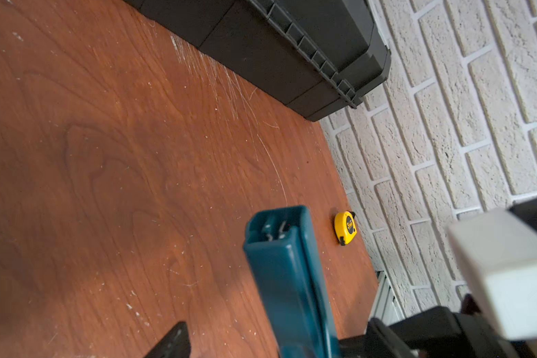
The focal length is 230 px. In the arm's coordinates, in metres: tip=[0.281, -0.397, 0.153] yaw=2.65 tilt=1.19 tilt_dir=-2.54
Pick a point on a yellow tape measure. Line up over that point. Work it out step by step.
Yellow tape measure: at (345, 227)
Where the gripper would land: (281, 325)
Offset right in the picture ≈ 0.322 m
Offset up in the picture ≈ 0.162 m
Picture right, in the arm's axes = (cos(yaw), sin(yaw)) = (cos(2.65), sin(2.65)) = (-0.882, 0.472)
Picture up, in the arm's axes = (-sin(yaw), cos(yaw)) = (-0.472, -0.882)
Move = offset right × picture right + offset up × picture up = 0.322 × (-0.882, 0.472) + 0.162 × (-0.472, -0.882) = (-0.360, 0.009) m
New position = tip + move = (0.281, -0.397) + (-0.360, 0.009) = (-0.079, -0.388) m
Distance to move = √((-0.360)² + 0.009²) = 0.360 m
Lined up already (within 0.02 m)? 0.360 ≥ 0.02, so no
